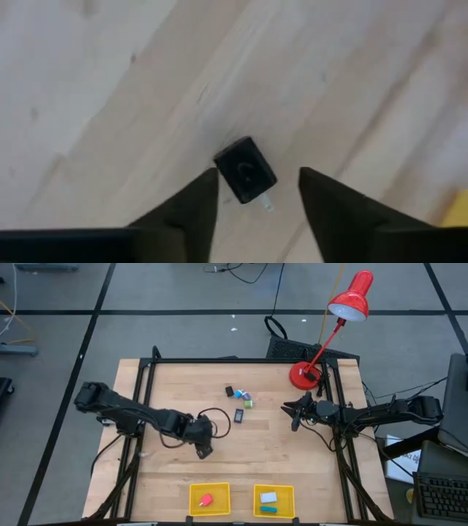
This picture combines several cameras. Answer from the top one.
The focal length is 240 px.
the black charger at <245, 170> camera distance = 16.8 centimetres.
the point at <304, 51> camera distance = 20.1 centimetres.
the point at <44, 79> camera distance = 18.0 centimetres.
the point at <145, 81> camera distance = 18.8 centimetres.
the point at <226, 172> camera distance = 16.8 centimetres.
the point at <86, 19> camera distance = 18.3 centimetres.
